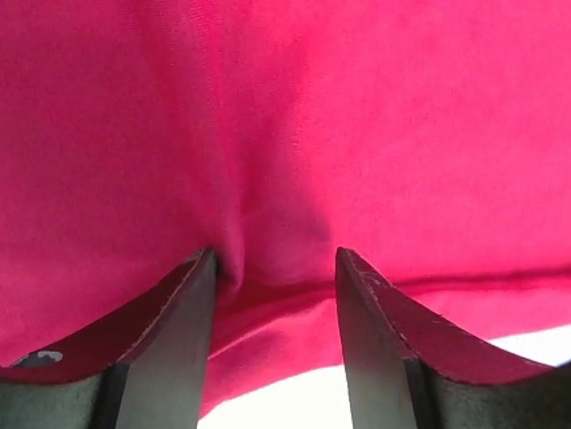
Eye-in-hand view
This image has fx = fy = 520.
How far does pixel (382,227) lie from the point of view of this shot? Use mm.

It's about 156 mm away.

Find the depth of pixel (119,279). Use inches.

5.7 in or so.

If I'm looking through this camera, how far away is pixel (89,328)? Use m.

Pixel (89,328) sits about 0.090 m away.

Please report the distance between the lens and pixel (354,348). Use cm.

12.0 cm from the camera.

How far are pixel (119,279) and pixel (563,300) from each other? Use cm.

Roughly 15.1 cm.

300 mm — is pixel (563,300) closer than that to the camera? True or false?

True

